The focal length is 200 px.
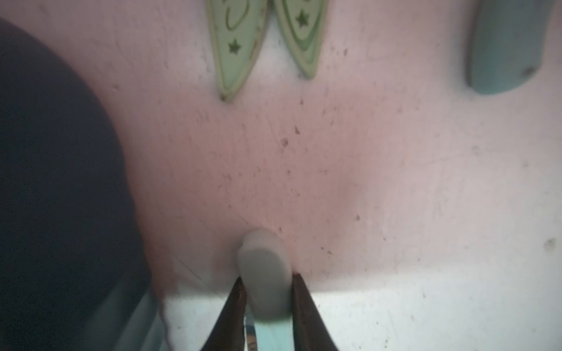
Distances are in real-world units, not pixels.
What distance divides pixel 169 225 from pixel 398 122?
103 millimetres

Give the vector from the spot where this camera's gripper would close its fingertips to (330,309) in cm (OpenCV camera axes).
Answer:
(2.9, 1.5, 0.8)

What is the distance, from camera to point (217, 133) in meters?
0.075

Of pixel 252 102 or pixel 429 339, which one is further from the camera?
pixel 429 339

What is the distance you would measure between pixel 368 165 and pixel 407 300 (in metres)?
0.075

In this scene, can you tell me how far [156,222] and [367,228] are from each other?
94 mm

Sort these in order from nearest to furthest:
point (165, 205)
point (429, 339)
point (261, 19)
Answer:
point (261, 19) → point (165, 205) → point (429, 339)

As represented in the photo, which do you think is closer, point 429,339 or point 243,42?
point 243,42

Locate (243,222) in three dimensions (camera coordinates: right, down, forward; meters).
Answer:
(-0.013, 0.019, 0.087)

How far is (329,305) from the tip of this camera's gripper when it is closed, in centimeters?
3.2

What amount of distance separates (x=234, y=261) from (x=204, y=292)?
0.024 m

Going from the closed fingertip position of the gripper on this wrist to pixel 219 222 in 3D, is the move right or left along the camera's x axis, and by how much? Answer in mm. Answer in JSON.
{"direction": "left", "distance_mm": 24}

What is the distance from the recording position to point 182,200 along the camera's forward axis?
0.084m

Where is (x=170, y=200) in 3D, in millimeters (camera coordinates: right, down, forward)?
(-44, 10, 84)

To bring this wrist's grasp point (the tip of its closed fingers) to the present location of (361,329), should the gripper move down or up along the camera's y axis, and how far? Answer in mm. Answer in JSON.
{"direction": "down", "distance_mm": 28}

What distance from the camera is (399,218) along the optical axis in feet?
0.284

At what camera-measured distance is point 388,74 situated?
6.9cm

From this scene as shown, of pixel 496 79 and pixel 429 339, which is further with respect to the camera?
pixel 429 339

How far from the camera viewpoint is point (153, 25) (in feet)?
0.211

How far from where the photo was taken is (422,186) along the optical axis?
82mm

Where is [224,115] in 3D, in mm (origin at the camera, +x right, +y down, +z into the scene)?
(-18, -21, 73)

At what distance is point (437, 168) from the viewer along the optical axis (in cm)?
8.0

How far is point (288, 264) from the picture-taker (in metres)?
0.085

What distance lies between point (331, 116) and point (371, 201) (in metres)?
0.038

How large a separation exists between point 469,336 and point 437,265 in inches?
2.20

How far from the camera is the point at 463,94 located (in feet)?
0.233

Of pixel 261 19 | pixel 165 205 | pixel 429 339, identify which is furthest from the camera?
pixel 429 339
